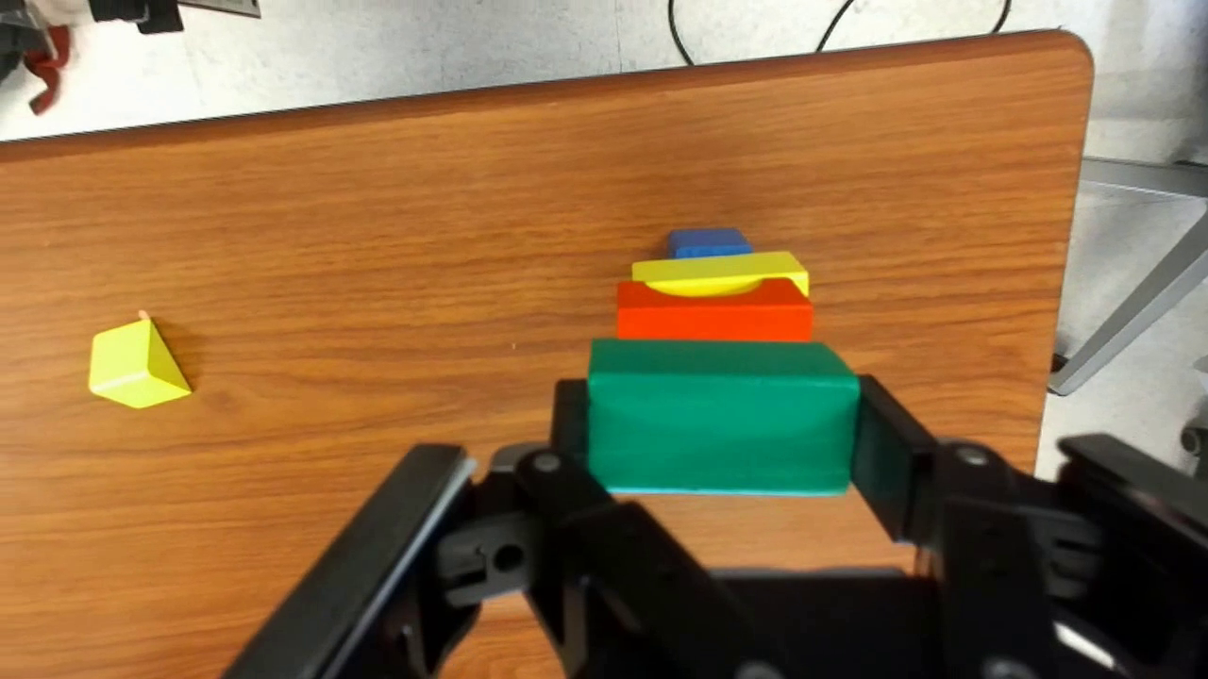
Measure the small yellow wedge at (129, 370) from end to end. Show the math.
Real span ≈ 3.9 cm
Edges: (108, 330), (149, 406)
Apparent span = √((149 - 108)² + (406 - 330)²) = 86 px
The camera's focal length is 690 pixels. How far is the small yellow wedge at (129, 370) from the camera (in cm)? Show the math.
Depth = focal length · real span / apparent span = 690 · 3.9 / 86 = 31.3 cm
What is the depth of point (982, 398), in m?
0.333
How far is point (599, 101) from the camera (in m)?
0.283
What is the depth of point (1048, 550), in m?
0.115
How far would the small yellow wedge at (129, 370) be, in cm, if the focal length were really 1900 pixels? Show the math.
Depth = focal length · real span / apparent span = 1900 · 3.9 / 86 = 86.2 cm
